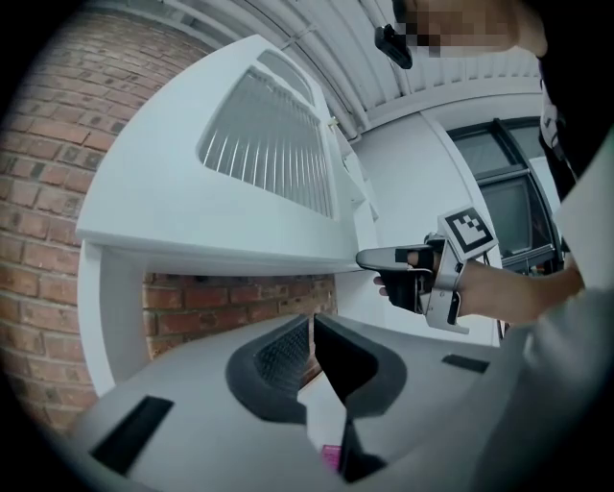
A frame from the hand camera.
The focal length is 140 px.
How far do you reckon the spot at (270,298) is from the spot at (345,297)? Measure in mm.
About 351 mm apart.
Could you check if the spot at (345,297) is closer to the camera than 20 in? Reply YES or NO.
NO
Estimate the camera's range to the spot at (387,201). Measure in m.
About 1.097 m.
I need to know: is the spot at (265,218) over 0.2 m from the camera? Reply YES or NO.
NO
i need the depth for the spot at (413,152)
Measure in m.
Close to 0.993 m.
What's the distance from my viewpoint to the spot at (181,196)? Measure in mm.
That's 82 mm.
